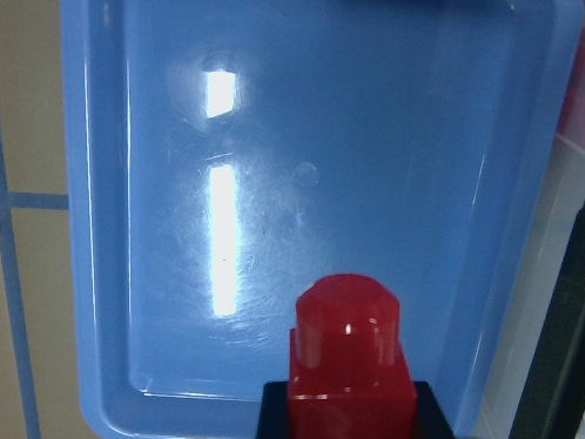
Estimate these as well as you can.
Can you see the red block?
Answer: Yep
